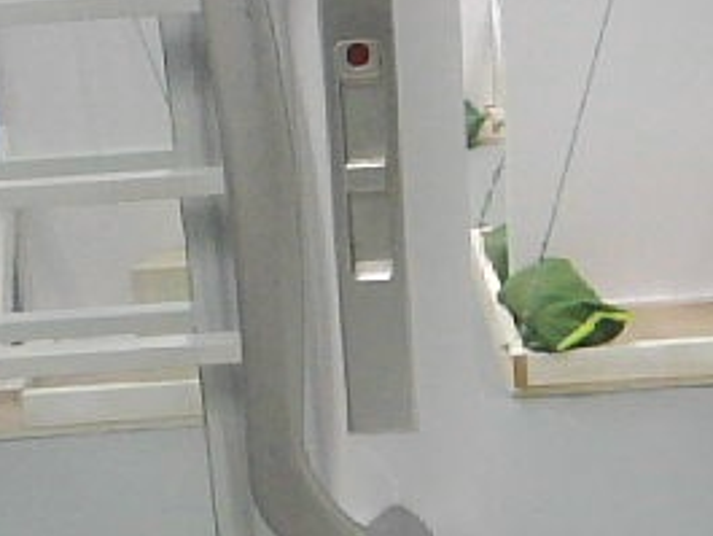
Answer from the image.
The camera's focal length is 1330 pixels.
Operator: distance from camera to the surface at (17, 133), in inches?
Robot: 21.2in
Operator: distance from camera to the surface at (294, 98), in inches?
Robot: 19.3in
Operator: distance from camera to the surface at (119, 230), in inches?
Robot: 20.4in
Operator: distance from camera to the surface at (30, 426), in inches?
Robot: 21.2in
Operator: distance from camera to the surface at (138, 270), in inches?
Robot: 20.5in
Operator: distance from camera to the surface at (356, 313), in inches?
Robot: 20.0in
